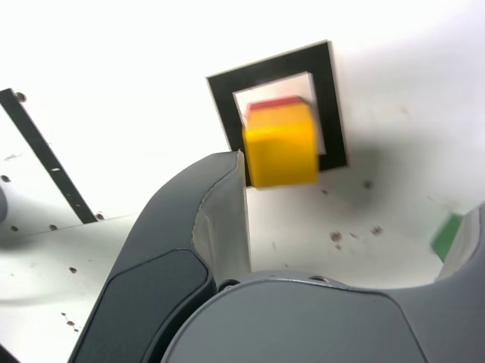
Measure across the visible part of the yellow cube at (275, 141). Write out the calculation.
Real size ≈ 4.1 cm
Opposite edges: (244, 145), (316, 138)
Apparent size = √((316 - 244)² + (145 - 138)²) = 72 px
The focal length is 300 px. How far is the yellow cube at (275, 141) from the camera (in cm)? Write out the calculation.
Distance from the camera = focal length × real size / apparent size = 300 × 4.1 / 72 = 17.1 cm
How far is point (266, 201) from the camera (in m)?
0.29
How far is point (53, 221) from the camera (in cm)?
33.0
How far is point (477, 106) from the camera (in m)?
0.23
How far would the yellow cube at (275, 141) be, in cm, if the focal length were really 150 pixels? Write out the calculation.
Distance from the camera = focal length × real size / apparent size = 150 × 4.1 / 72 = 8.5 cm
